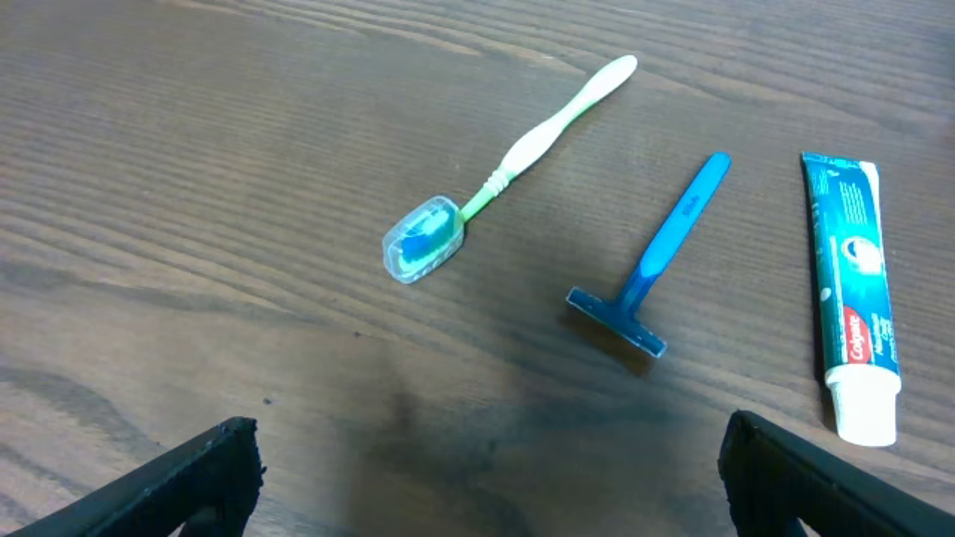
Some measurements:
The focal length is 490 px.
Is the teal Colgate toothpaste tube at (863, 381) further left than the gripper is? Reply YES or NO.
NO.
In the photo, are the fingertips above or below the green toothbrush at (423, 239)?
Below.
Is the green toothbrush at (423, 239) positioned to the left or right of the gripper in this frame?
Left.
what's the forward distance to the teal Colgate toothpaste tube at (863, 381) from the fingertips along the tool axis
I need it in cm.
6.5 cm.
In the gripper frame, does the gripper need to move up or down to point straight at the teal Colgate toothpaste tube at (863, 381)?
Down.
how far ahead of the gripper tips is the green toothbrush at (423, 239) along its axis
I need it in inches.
4.4 in.
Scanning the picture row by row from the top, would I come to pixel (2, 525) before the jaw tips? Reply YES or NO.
NO.
